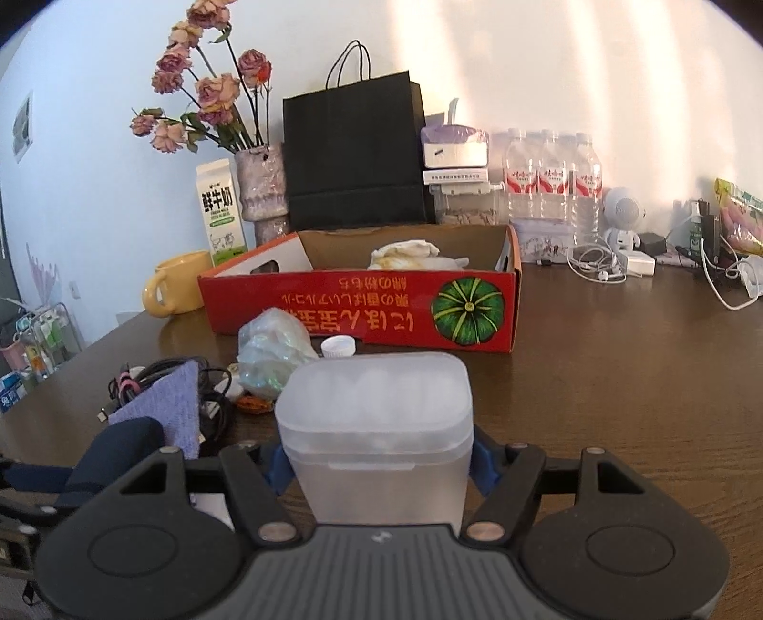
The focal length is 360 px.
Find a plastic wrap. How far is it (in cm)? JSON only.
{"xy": [274, 343], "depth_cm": 23.2}
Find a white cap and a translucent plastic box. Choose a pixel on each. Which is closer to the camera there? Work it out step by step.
White cap: at (337, 345), depth ~ 31.2 cm
Translucent plastic box: at (377, 433), depth ~ 9.3 cm
Compare the depths: 9.3 < 31.2
Closer: translucent plastic box
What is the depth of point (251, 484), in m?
0.072
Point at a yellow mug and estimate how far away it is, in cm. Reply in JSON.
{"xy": [176, 276], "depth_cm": 45.2}
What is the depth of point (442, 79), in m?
0.528
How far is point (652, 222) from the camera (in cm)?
52.6
